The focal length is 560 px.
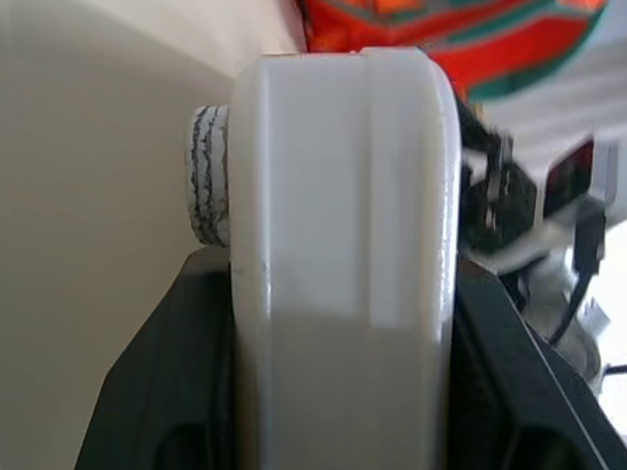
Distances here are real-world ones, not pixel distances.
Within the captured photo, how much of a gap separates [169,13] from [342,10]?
0.242m

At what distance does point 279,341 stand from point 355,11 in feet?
1.230

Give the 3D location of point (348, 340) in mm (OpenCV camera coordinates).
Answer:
(4, 12, 65)

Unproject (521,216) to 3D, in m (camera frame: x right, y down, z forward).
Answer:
(0.130, -0.012, 0.355)

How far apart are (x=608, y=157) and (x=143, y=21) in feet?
0.867

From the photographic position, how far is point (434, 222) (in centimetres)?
6.4

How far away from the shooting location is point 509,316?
2.72 inches

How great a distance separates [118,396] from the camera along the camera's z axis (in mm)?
58

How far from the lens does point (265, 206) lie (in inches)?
2.52

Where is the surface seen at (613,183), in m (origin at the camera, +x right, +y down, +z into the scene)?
(0.163, -0.029, 0.309)

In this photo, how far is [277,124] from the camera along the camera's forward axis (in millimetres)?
64

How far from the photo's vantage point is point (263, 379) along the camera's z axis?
65mm

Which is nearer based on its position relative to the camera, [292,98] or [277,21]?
[292,98]

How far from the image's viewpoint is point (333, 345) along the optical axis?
0.212ft

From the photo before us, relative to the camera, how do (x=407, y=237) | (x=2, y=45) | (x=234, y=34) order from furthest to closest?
1. (x=234, y=34)
2. (x=2, y=45)
3. (x=407, y=237)

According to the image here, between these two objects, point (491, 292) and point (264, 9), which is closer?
point (491, 292)

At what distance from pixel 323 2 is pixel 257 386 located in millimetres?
368

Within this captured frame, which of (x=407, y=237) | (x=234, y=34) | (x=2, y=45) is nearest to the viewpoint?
(x=407, y=237)

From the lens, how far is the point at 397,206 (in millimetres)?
64

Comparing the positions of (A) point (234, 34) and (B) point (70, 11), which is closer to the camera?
(B) point (70, 11)

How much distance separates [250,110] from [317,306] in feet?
0.080

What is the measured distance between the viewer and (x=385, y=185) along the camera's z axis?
0.210 feet
